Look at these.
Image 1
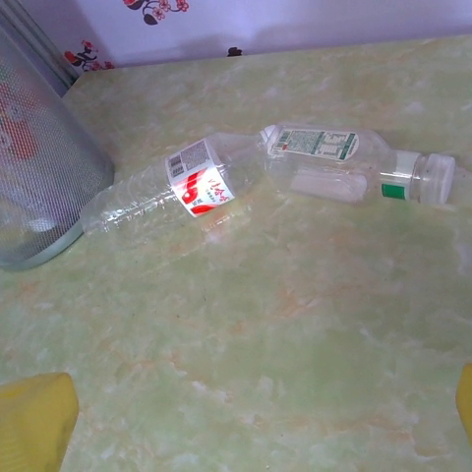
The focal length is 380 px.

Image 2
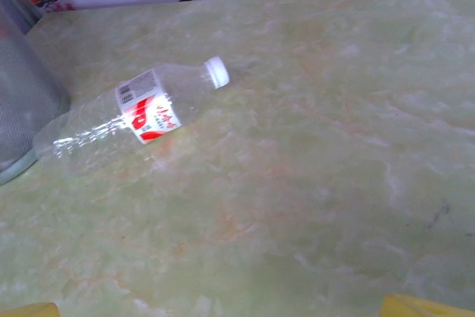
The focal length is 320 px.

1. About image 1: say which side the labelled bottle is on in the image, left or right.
right
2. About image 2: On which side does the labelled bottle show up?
left
